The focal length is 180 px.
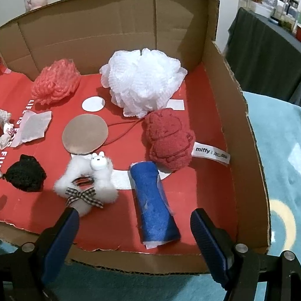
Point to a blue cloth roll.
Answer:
[154, 208]

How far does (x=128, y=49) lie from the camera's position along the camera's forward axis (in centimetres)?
23.9

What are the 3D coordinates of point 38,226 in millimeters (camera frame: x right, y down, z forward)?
(-103, 70, 135)

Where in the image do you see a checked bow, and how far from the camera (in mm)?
(84,196), 145 mm

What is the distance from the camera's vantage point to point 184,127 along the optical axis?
0.552 feet

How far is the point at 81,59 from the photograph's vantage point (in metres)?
0.250

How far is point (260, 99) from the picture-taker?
0.255 meters

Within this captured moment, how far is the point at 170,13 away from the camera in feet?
0.616

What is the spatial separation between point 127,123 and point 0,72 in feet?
0.881

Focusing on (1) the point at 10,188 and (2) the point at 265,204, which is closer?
(2) the point at 265,204

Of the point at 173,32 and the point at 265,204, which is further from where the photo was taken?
the point at 173,32

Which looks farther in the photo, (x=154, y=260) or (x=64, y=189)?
(x=64, y=189)

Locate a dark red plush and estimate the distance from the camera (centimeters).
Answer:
(169, 140), 16.0 centimeters

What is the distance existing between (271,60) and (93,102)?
727 mm

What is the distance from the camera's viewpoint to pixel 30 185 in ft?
0.470

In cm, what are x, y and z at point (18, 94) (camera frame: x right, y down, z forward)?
(-22.8, -10.5, 24.7)

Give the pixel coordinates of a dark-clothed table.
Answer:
(282,64)

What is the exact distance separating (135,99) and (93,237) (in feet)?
0.463

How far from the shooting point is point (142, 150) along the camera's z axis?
0.625 ft

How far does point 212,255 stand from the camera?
7.4cm

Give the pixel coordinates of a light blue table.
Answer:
(297, 167)

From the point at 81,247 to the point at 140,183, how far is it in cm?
7.4
